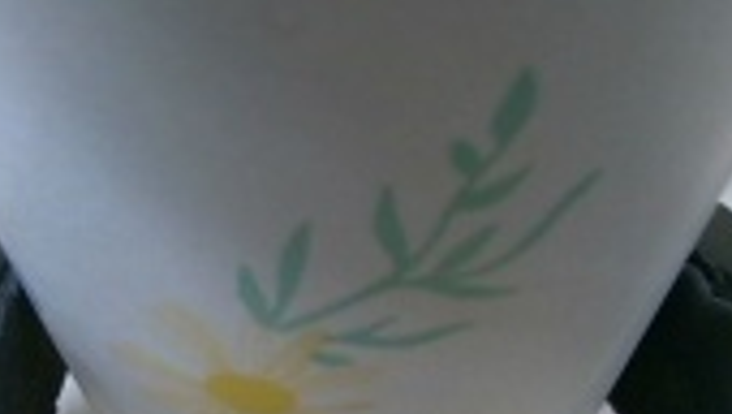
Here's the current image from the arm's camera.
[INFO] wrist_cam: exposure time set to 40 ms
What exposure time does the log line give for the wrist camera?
The log gives an exposure time of 40 ms.
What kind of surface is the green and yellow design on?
A smooth, pale surface
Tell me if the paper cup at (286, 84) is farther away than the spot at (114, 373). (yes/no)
No.
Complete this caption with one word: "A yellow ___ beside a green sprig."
Flower
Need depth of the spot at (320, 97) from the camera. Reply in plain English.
The camera is 1.7 in from the spot at (320, 97).
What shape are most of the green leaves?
Most of the leaves are long and narrow with tapered ends.
